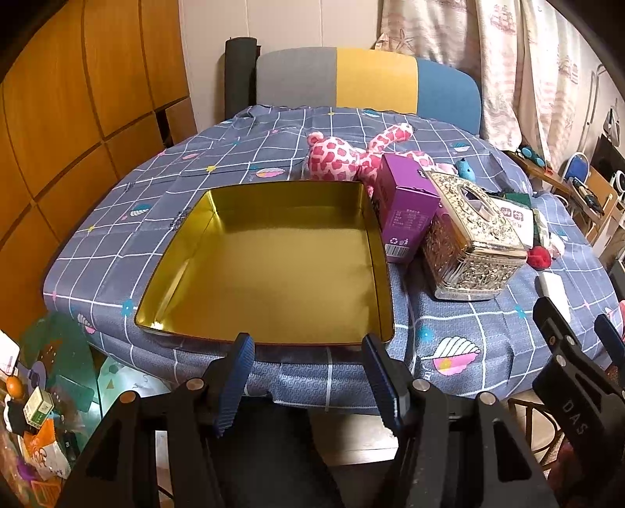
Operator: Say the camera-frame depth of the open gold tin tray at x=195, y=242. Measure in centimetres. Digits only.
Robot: 35.4
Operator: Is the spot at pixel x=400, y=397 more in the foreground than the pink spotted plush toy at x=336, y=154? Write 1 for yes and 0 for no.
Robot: 1
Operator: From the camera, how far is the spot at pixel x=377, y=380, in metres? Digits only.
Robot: 0.088
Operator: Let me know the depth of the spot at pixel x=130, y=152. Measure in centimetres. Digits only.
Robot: 72.5
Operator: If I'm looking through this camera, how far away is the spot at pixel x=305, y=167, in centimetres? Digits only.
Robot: 49.0
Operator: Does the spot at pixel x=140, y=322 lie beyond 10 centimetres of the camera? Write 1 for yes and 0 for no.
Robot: 1
